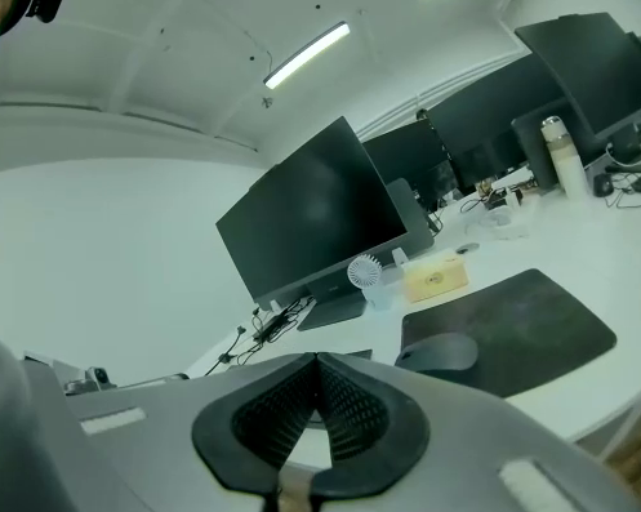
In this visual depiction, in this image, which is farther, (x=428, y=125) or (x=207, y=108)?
(x=207, y=108)

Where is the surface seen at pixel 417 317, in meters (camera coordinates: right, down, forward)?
(0.174, 0.111, 0.322)

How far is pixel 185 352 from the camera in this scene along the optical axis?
1217 millimetres

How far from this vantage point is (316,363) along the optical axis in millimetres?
98

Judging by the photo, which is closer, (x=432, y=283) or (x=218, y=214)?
(x=432, y=283)

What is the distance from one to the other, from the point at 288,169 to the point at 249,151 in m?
3.505

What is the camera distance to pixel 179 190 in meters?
1.761

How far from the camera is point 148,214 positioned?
1.387 metres

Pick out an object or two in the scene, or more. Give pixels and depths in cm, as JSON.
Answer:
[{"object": "mouse", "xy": [441, 352], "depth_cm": 19.3}]

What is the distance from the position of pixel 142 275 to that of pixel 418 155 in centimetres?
195.2

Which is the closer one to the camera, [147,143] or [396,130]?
[396,130]

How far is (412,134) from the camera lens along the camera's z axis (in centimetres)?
74.4

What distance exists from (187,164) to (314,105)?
2315mm

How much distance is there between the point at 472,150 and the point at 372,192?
0.596m

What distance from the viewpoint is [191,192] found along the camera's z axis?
1875 millimetres

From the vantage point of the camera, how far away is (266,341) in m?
0.576

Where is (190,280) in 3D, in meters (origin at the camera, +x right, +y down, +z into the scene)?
(-1.139, 0.213, 1.501)

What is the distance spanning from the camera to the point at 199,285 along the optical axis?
1548 millimetres
